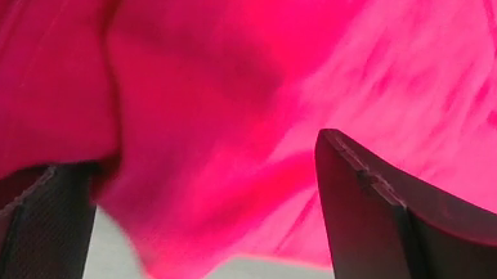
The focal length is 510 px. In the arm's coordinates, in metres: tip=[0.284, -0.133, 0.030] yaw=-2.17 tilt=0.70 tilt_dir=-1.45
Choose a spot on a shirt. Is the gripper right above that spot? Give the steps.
Shirt: at (236, 63)
Spot straight below the gripper: (212, 141)
Offset right in the picture ≈ 0.014 m
Offset up in the picture ≈ 0.020 m
Picture right, in the arm's axes = (cos(yaw), sin(yaw)) = (cos(-2.17), sin(-2.17)) = (-0.564, -0.826)
Picture up, in the arm's axes = (-sin(yaw), cos(yaw)) = (0.826, -0.564)
Move = offset right × picture right + offset up × picture up = 0.014 × (-0.564, -0.826) + 0.020 × (0.826, -0.564) = (0.009, -0.023) m
Target = tip + move = (0.284, -0.133) + (0.009, -0.023) = (0.293, -0.156) m
Length of the move = √(0.009² + (-0.023)²) = 0.025 m
Lined up (within 0.02 m)? 0.025 ≥ 0.02, so no
